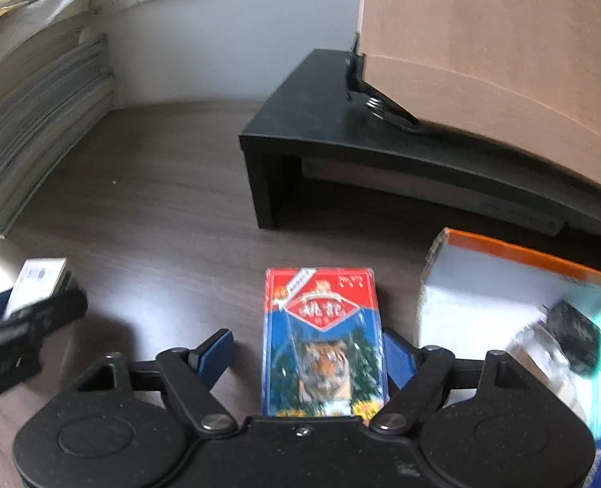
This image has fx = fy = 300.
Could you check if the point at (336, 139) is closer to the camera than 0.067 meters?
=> no
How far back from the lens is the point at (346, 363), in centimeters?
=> 13.1 centimeters
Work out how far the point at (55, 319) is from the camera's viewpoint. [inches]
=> 4.0 inches
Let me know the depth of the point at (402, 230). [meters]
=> 0.204 meters
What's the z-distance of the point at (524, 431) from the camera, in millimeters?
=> 40 millimeters
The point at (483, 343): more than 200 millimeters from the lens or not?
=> no
